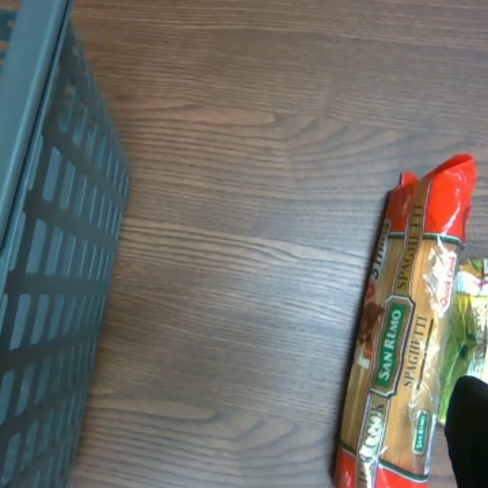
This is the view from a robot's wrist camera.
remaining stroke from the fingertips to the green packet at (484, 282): 8.9 in
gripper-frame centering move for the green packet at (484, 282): 8.6 in right, 4.2 in down
